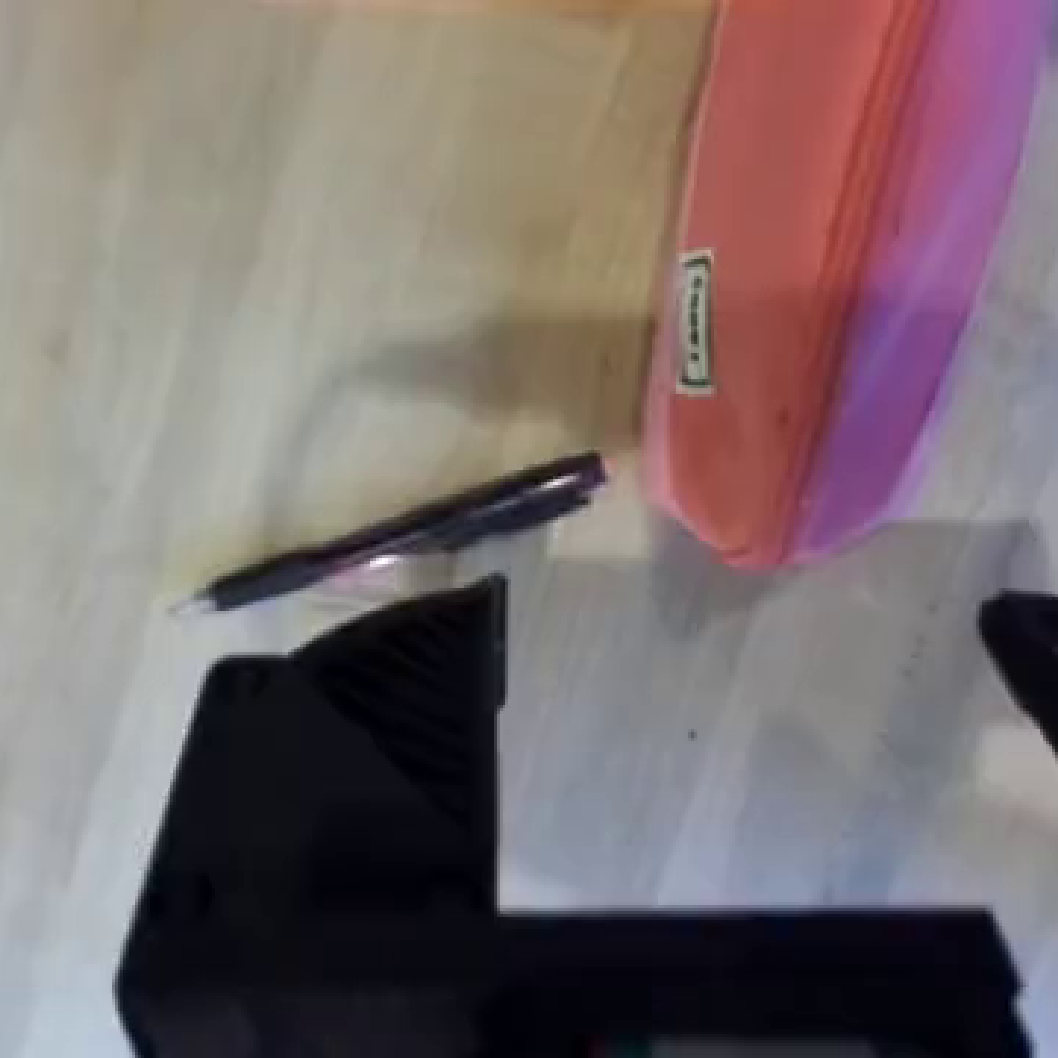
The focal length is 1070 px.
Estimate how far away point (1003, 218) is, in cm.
30.9
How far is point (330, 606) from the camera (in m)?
0.340
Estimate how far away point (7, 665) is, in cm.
35.3
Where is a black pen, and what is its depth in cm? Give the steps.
Pixel: (404, 542)
Endpoints: (199, 604), (605, 474)
Span in the image = sqrt((605 - 199)**2 + (604 - 474)**2) = 426 px
True span ~ 13.4 cm
Depth = focal length * true span / span in the image = 1070 * 13.4 / 426 = 33.7 cm
